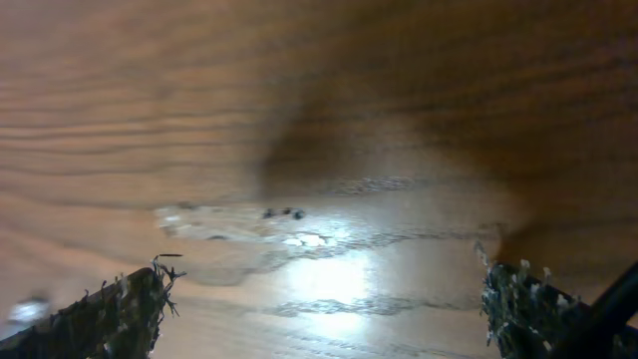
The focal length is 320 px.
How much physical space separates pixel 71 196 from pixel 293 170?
5.29 inches

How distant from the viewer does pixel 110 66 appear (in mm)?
138

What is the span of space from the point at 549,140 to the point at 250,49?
0.315 feet

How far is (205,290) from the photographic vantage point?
0.151 meters

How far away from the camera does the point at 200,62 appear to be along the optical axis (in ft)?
0.396

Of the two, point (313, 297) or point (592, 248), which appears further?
point (313, 297)

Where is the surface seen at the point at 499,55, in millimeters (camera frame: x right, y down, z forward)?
(49, -33, 86)

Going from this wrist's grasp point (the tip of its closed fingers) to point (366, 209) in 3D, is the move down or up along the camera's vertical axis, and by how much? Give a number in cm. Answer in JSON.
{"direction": "up", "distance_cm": 2.4}

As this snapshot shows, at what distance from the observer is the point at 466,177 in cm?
9.7

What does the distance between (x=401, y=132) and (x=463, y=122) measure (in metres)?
0.018

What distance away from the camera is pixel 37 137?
6.66 inches

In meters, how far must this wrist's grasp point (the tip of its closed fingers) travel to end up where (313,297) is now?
0.037

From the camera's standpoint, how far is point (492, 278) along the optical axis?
3.73 inches

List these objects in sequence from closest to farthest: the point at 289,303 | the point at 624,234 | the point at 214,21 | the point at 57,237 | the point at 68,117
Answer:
the point at 624,234 → the point at 214,21 → the point at 289,303 → the point at 68,117 → the point at 57,237

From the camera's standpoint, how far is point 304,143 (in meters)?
0.114

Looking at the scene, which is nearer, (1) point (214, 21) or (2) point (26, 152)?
(1) point (214, 21)

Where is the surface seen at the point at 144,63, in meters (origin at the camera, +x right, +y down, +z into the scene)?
(-0.070, -0.047, 0.131)

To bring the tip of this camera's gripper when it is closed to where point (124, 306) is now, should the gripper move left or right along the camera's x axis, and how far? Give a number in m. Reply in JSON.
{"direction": "left", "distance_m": 0.046}

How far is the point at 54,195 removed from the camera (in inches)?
6.96

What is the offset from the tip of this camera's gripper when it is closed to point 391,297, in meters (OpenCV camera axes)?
(0.027, 0.008, 0.022)

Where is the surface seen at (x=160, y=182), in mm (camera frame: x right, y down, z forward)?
(-69, 2, 144)

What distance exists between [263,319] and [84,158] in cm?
11.9

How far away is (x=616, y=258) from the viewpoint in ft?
0.289

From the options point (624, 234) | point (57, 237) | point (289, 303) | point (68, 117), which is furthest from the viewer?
point (57, 237)

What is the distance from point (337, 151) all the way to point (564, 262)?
75 millimetres

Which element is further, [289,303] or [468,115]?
[289,303]

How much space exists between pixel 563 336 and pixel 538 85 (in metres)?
0.061
